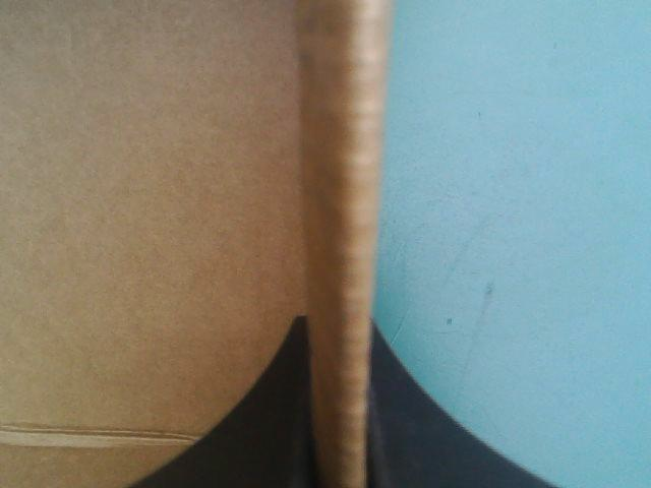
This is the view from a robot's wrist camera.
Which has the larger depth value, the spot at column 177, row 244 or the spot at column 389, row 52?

The spot at column 389, row 52

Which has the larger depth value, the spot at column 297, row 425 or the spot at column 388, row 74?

The spot at column 388, row 74

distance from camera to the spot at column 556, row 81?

41.6 cm

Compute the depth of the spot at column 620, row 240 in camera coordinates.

37.7 cm

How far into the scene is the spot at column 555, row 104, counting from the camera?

41.2 cm

